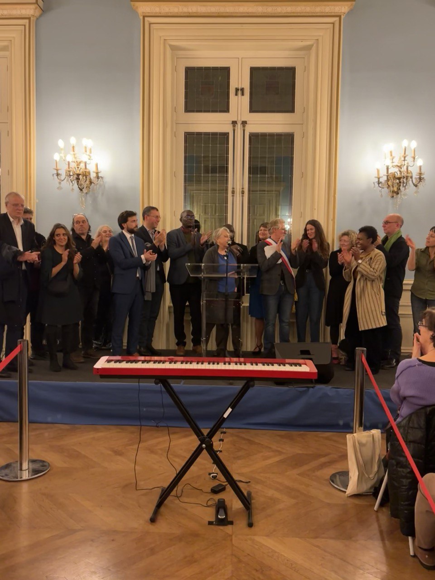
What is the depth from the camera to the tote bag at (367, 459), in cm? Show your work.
Edges: (364, 431), (364, 493)
Real span across the line of sight: about 37.0 cm
Span in the image = 493 - 431 = 62 px
Focal length: about 550 px
Distance = focal length * real span / span in the image = 550 * 37.0 / 62 = 328.2 cm
